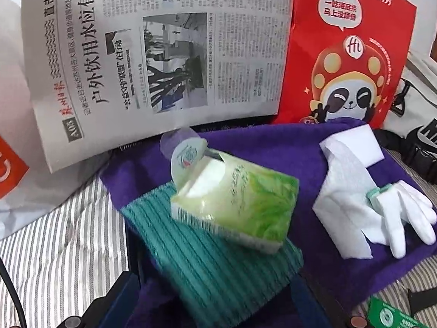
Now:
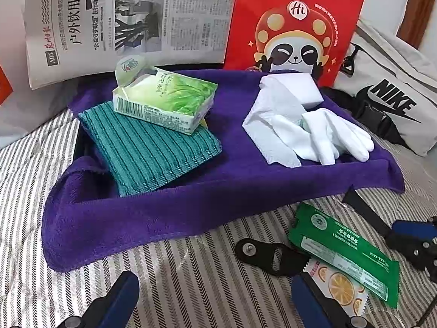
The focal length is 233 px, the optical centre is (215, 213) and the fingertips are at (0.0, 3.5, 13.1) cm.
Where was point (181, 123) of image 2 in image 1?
[267, 249]
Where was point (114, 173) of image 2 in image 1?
[188, 308]
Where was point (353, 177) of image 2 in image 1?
[417, 256]
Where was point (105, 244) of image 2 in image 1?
out of view
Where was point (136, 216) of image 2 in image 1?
out of view
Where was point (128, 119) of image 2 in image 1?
[192, 228]
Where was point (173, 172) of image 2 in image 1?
[257, 301]
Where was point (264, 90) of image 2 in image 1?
[334, 163]
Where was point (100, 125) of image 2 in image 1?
[157, 238]
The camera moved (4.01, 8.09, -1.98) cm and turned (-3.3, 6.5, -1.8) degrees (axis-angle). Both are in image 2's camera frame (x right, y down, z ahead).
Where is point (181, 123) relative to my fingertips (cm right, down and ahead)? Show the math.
In image 1: (267, 249)
Lens distortion: small
Without the rotation = (267, 249) rotated by (3.3, -6.5, 1.8) degrees = (239, 236)
Disparity in y = 236 - 123 = 113 px
Pixels from centre = 236 - 213 = 23 px
Depth = (focal length * move down - pixels from centre * move ahead) / disparity = (233 * 8.09 - 23 * (-1.98)) / 113 = (1884.97 - (-45.54)) / 113 = 1930.51 / 113 = 17.1 cm
Right of the camera: about -2.6 cm
Down from the camera: about -7.0 cm
From the fingertips = (right, down, depth) - fingertips = (-2.6, -7.0, 17.1) - (0.0, 3.5, 13.1) = (-2.6, -10.5, 4.0) cm
Between the fingers? no
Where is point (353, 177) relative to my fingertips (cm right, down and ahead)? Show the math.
In image 1: (417, 256)
Lens distortion: too large to triangulate
Depth: about 20.7 cm
Right of the camera: about 14.2 cm
Down from the camera: about -3.7 cm
From the fingertips = (right, down, depth) - fingertips = (14.2, -3.7, 20.7) - (0.0, 3.5, 13.1) = (14.2, -7.2, 7.6) cm
Between the fingers? no
